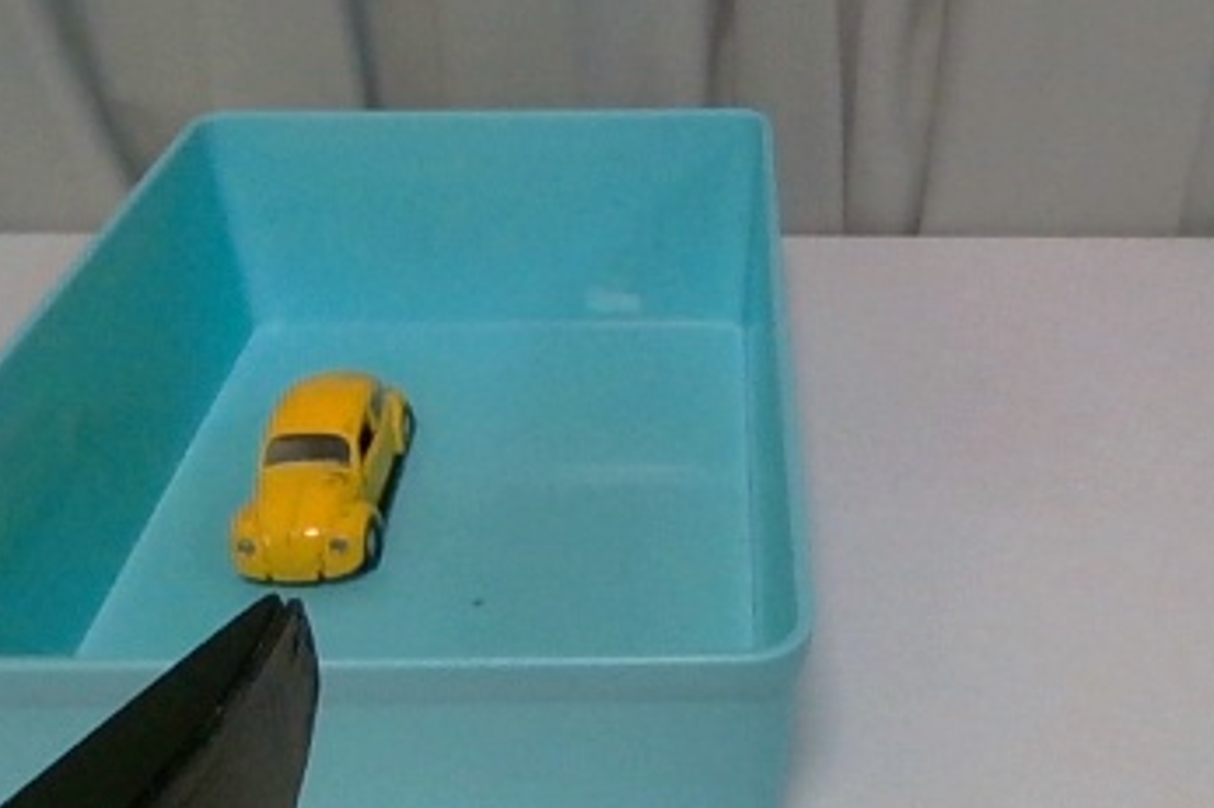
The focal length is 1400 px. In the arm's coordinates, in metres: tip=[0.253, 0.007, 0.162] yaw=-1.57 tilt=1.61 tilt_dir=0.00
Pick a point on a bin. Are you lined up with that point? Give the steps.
Bin: pixel (666, 753)
Going straight down, the gripper lands: below the picture
Gap right in the picture ~ -0.020 m
Gap up in the picture ~ 0.164 m
Picture right, in the arm's axes = (cos(yaw), sin(yaw)) = (cos(-1.57), sin(-1.57)) = (0.001, -1.000)
Picture up, in the arm's axes = (-sin(yaw), cos(yaw)) = (1.000, 0.001)
Move = gap right * picture right + gap up * picture up = -0.020 * (0.001, -1.000) + 0.164 * (1.000, 0.001) = (0.164, 0.020) m
New position = tip + move = (0.253, 0.007) + (0.164, 0.020) = (0.417, 0.027) m
Length of the move = sqrt(0.164**2 + 0.020**2) = 0.165 m
Lined up (within 0.02 m)? 0.165 >= 0.02, so no
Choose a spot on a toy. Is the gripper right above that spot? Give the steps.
Toy: pixel (330, 470)
Going straight down, the gripper lands: below the picture
Gap right in the picture ~ -0.136 m
Gap up in the picture ~ 0.308 m
Picture right, in the arm's axes = (cos(yaw), sin(yaw)) = (cos(-1.57), sin(-1.57)) = (0.001, -1.000)
Picture up, in the arm's axes = (-sin(yaw), cos(yaw)) = (1.000, 0.001)
Move = gap right * picture right + gap up * picture up = -0.136 * (0.001, -1.000) + 0.308 * (1.000, 0.001) = (0.308, 0.136) m
New position = tip + move = (0.253, 0.007) + (0.308, 0.136) = (0.561, 0.143) m
Length of the move = sqrt(0.308**2 + 0.136**2) = 0.337 m
Lined up (within 0.02 m)? 0.337 >= 0.02, so no
